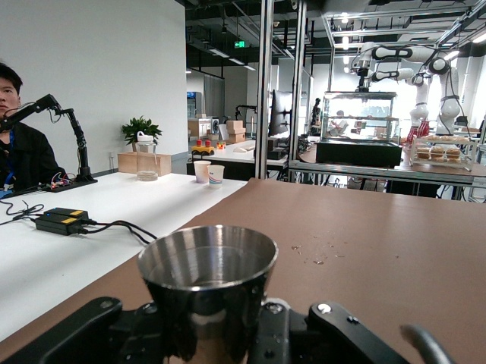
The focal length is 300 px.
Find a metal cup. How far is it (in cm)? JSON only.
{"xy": [205, 273], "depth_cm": 13.9}
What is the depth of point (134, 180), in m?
1.28
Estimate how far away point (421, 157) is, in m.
1.83
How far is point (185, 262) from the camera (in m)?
0.13
